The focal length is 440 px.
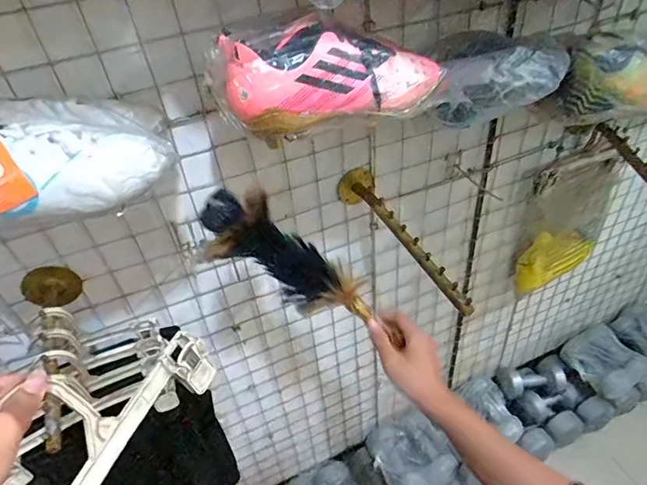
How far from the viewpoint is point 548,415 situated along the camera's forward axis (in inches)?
52.69

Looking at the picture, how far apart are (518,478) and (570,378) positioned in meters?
1.145

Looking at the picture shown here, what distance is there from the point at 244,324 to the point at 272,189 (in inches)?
11.82

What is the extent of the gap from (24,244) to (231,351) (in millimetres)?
416

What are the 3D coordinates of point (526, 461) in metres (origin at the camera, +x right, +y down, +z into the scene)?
(0.205, 0.222, 0.448)

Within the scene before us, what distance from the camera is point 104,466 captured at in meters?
0.352

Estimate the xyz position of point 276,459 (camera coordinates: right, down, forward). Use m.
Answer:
(-0.125, 0.575, 1.172)

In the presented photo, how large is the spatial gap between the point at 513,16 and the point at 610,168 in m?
0.486

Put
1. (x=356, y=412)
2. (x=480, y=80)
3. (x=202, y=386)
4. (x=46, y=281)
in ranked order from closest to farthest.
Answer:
(x=202, y=386), (x=480, y=80), (x=46, y=281), (x=356, y=412)

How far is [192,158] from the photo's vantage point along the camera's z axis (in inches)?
24.51

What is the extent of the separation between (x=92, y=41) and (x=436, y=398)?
21.73 inches

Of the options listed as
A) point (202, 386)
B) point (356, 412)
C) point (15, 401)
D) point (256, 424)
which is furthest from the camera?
point (356, 412)

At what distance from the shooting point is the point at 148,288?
72.2cm

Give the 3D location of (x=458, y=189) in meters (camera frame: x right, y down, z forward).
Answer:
(0.264, -0.103, 0.863)

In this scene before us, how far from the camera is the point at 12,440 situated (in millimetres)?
262

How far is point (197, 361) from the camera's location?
16.67 inches

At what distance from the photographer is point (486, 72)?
1.839ft

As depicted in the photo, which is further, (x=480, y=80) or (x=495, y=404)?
(x=495, y=404)

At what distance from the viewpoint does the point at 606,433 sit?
132.5 cm

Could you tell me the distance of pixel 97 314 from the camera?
71.2cm

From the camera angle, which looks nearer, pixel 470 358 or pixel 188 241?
pixel 188 241

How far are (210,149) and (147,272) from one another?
0.232m

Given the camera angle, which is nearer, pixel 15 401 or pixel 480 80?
pixel 15 401
